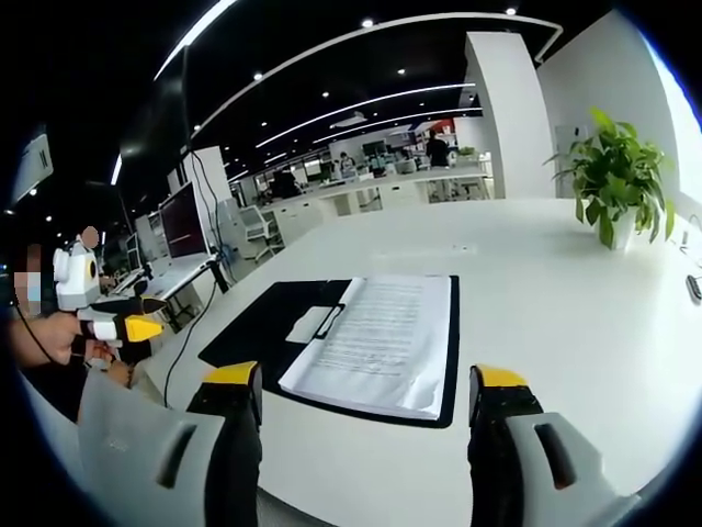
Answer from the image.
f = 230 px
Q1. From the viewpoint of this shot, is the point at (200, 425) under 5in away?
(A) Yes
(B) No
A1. (A)

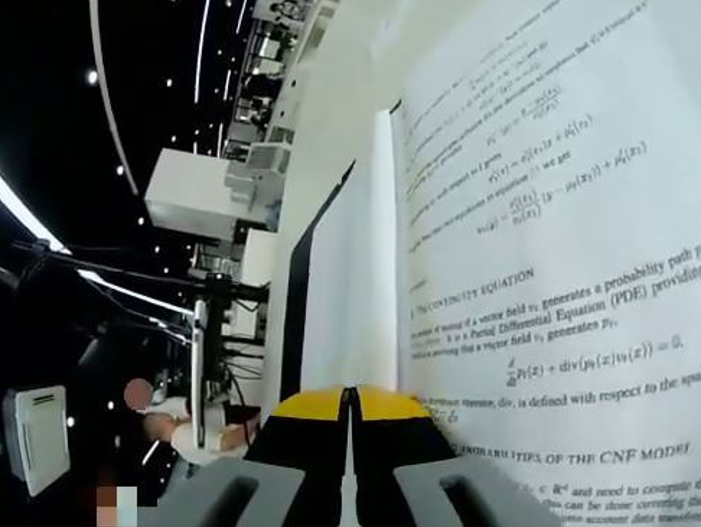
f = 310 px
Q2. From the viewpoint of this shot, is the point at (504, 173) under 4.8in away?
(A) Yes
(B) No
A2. (A)

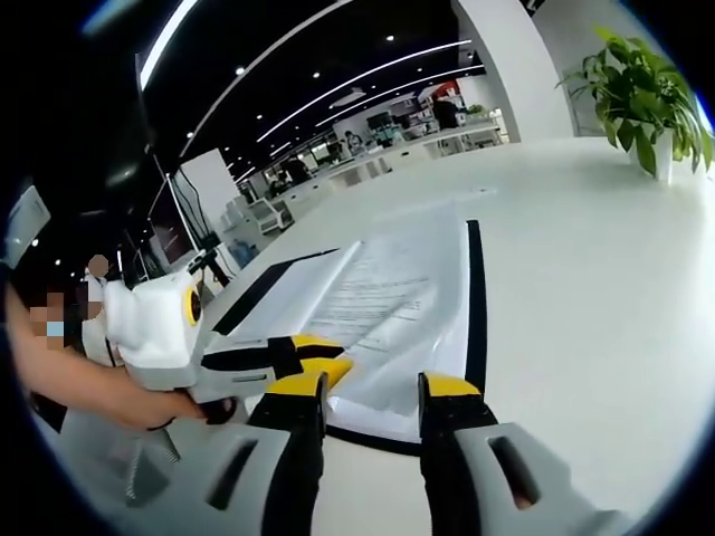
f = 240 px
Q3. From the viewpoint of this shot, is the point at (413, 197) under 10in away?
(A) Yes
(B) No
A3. (B)

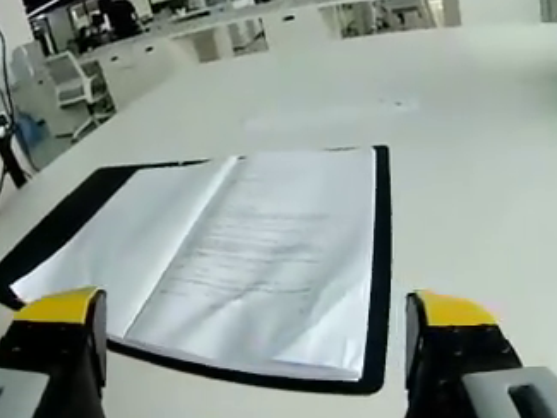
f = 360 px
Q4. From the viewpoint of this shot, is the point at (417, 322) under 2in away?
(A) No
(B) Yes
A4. (A)

